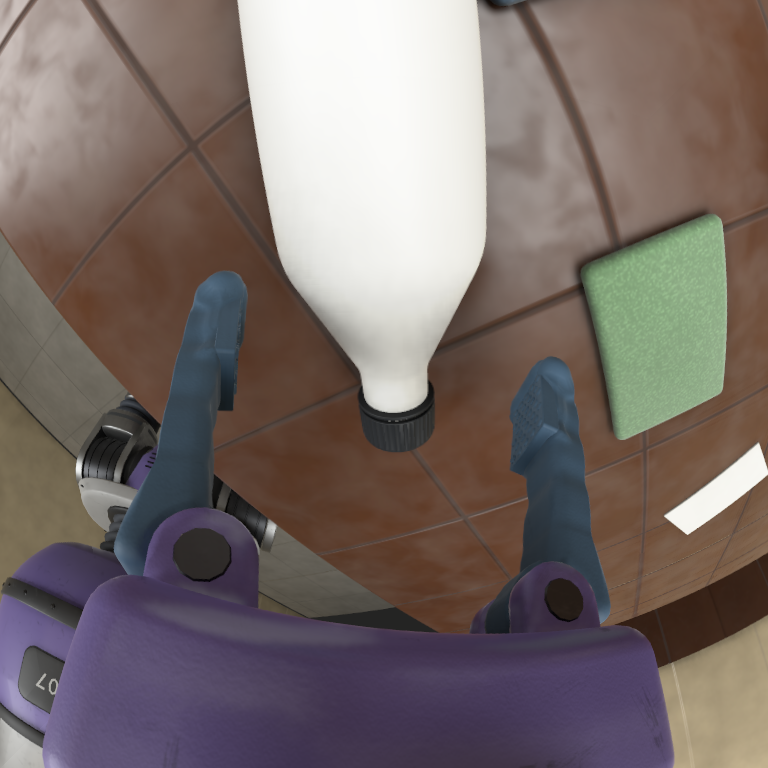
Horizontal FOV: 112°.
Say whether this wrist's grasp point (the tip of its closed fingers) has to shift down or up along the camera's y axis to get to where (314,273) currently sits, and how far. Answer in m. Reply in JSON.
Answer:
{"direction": "up", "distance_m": 0.018}

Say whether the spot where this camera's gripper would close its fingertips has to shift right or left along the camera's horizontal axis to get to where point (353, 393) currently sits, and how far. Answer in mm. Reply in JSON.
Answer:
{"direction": "left", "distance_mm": 19}

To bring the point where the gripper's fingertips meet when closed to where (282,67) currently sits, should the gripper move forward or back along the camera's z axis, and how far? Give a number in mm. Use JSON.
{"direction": "back", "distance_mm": 64}

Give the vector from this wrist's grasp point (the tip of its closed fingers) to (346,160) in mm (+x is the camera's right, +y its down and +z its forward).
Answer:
(-11, -40, -52)

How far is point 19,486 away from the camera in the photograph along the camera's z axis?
52.24 inches

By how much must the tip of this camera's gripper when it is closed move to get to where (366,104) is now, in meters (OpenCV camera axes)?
(-0.006, -0.051, -0.061)

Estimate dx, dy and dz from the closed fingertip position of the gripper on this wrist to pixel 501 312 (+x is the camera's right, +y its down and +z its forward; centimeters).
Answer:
(5.5, -2.2, 4.9)

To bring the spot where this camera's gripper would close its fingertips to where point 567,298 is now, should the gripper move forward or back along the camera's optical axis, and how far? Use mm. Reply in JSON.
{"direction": "forward", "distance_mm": 43}

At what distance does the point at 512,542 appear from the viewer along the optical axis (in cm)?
31.9

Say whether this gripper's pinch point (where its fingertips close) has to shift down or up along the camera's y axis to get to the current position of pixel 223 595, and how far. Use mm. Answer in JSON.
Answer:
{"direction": "down", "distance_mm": 44}

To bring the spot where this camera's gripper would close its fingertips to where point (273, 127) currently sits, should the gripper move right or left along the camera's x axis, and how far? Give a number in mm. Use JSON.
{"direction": "left", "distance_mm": 31}

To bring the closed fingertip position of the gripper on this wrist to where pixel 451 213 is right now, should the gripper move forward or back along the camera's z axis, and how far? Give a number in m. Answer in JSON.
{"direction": "back", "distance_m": 0.038}

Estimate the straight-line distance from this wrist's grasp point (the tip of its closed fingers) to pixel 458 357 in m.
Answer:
0.076

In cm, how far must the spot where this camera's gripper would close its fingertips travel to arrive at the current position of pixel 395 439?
4.9

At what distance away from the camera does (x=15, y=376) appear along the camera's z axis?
1362 millimetres

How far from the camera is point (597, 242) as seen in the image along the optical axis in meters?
0.158

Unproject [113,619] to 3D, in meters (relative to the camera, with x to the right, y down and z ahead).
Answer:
(-0.030, 0.026, 0.030)

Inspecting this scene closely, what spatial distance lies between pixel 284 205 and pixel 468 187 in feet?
0.167

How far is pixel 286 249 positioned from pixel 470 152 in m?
0.060

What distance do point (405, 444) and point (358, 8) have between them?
0.515 feet
